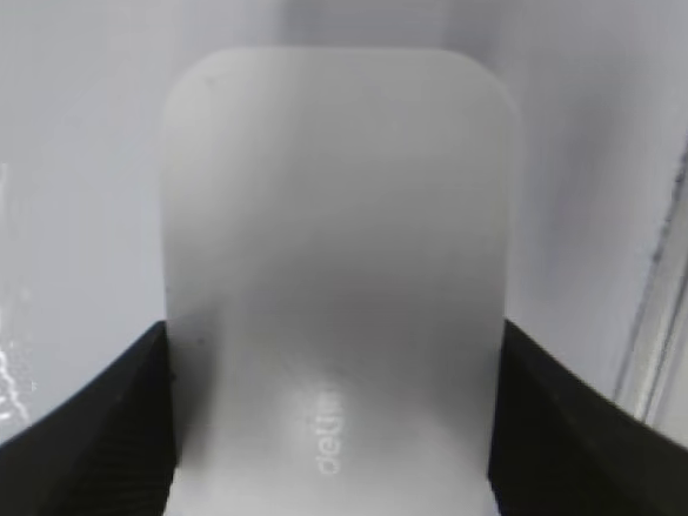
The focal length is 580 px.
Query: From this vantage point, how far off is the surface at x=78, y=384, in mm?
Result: Around 232 millimeters
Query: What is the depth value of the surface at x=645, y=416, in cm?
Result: Around 23.3 centimeters
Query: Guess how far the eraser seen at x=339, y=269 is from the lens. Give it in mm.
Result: Around 103 millimeters
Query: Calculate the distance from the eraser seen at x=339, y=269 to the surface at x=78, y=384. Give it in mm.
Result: Around 173 millimeters
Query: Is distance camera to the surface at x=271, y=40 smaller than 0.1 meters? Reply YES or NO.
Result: NO
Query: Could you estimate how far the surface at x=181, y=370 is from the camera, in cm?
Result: Around 10.7 centimeters
